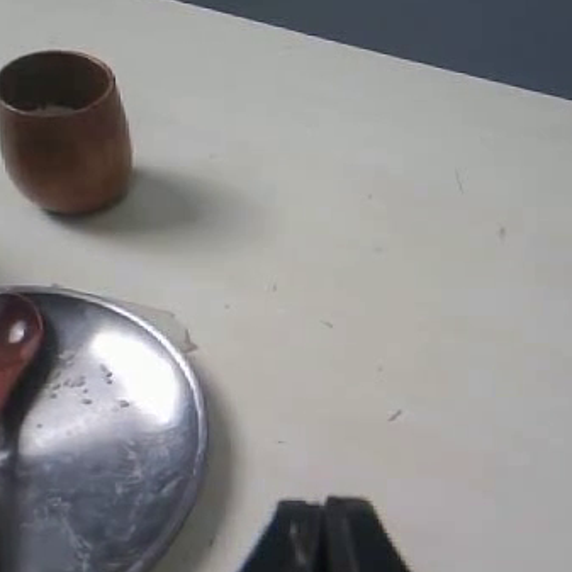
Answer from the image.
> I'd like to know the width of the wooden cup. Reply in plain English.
Probably around 0.070m.
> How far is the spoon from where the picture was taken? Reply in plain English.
Estimated at 0.429m.
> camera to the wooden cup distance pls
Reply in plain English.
0.455m, roughly.
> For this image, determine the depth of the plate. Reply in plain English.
I'd estimate 0.399m.
